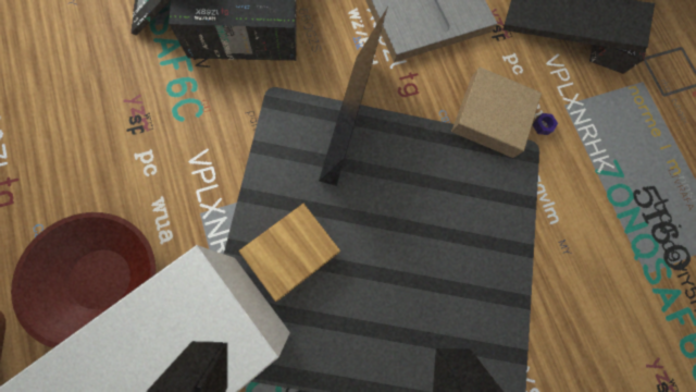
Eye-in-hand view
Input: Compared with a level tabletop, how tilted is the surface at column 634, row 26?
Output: 15°
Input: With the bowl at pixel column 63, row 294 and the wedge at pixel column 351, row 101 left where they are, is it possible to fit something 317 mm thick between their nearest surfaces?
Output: No
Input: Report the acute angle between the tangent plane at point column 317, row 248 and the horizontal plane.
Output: 0°
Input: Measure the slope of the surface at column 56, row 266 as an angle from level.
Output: 38°
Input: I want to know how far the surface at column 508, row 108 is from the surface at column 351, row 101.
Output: 160 mm
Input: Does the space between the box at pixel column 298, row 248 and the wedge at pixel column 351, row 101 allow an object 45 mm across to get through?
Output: No
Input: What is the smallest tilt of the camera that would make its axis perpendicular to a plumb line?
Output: 76°
